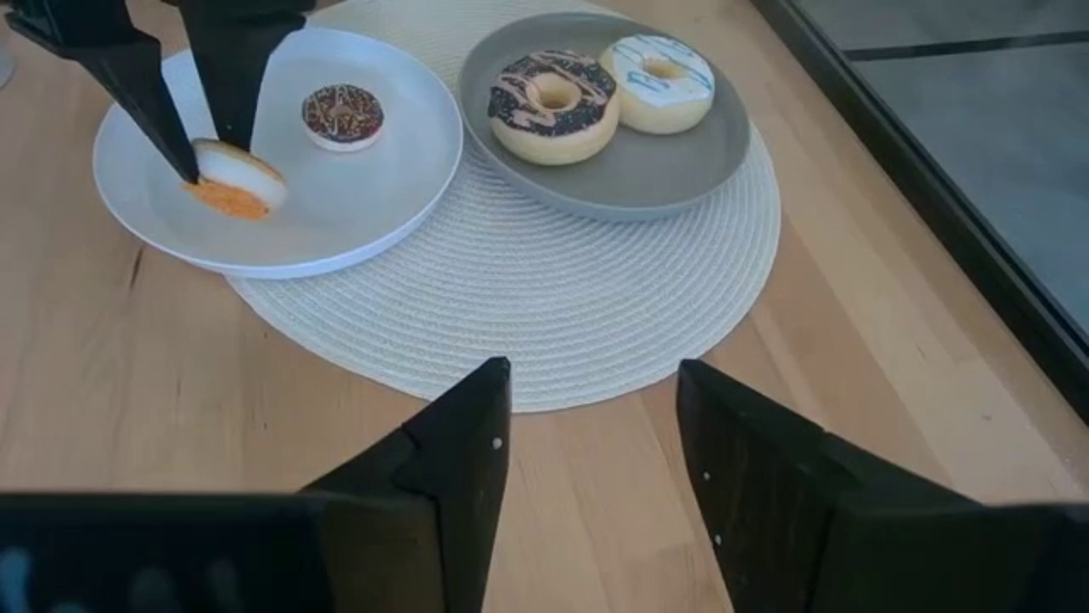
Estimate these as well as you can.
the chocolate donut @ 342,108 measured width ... 1.8 in
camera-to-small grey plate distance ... 13.8 in
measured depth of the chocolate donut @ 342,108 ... 12.9 in
